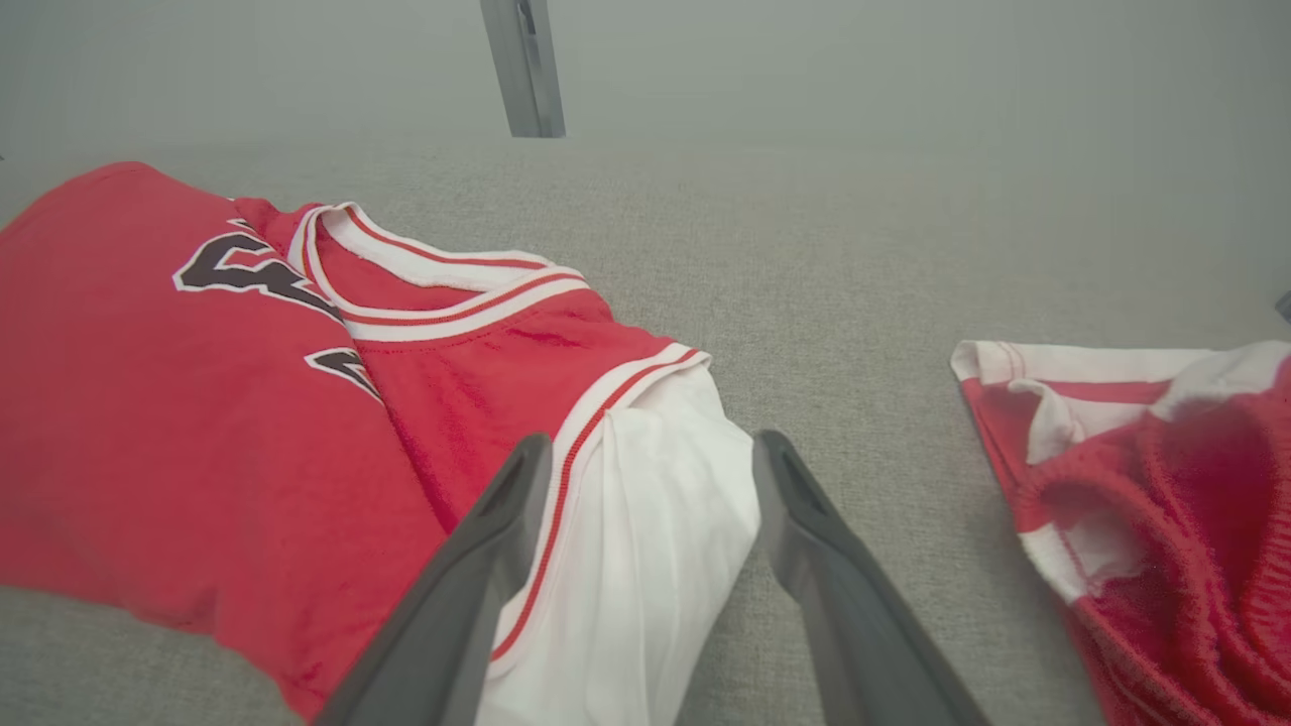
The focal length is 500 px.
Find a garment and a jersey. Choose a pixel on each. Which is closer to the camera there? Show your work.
Garment: pixel (504, 359), depth ≈ 18.8 cm
Jersey: pixel (213, 500), depth ≈ 13.5 cm
Depths: 13.5 < 18.8
Closer to the camera: jersey
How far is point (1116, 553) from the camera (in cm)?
13.5
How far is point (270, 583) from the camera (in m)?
0.115
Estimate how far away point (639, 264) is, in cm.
23.7
